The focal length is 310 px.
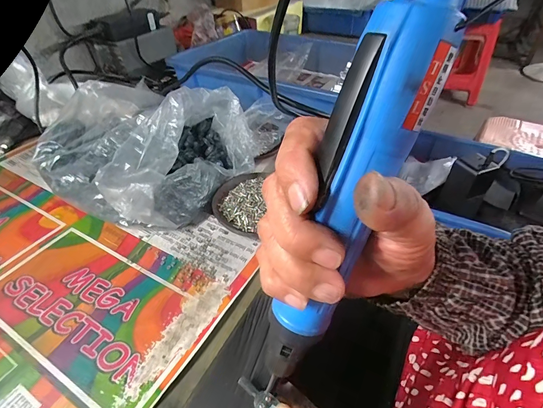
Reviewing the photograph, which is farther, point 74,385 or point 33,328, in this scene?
point 33,328

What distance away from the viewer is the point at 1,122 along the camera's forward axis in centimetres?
48.2

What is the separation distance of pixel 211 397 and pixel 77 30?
0.731 m

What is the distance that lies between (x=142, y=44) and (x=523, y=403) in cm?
80.8

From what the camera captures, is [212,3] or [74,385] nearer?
[74,385]

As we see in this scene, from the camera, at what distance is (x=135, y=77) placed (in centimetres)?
64.7

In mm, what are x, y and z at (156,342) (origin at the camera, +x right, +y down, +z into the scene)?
(-97, 117, 261)

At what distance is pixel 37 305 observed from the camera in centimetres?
29.1

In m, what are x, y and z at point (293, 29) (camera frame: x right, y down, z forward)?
(0.061, -0.488, 0.863)

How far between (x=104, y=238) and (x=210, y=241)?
124 mm

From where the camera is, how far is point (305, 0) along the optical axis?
45.02 inches

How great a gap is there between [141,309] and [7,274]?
15.3 centimetres

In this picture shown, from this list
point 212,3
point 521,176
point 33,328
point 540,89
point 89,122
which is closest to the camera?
point 33,328

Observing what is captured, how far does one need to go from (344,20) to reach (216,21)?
44.2cm

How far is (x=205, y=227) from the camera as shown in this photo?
365mm

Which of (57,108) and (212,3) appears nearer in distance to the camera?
(57,108)

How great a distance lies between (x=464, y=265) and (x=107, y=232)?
1.164ft

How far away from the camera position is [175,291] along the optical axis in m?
0.301

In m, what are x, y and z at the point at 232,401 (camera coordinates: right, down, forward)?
(-0.028, 0.142, 0.223)

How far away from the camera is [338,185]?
130 mm

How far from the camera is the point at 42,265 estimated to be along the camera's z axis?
0.325 metres

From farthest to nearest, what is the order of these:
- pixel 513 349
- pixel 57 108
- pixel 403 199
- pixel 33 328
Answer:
pixel 57 108 → pixel 33 328 → pixel 513 349 → pixel 403 199

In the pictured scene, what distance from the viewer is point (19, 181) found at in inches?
17.19
